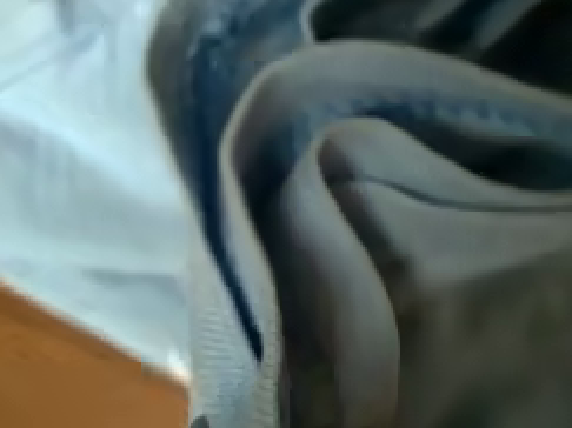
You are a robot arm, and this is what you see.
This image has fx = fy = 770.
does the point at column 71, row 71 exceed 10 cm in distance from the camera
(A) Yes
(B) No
A
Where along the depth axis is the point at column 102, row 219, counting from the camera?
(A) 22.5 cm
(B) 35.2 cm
A
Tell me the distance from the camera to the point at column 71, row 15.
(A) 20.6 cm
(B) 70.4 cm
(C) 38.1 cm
A
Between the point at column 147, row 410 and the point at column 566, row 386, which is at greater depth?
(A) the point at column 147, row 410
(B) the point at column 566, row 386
A
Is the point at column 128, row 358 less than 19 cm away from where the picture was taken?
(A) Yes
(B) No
B
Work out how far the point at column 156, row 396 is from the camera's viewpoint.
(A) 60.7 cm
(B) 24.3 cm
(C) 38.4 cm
B
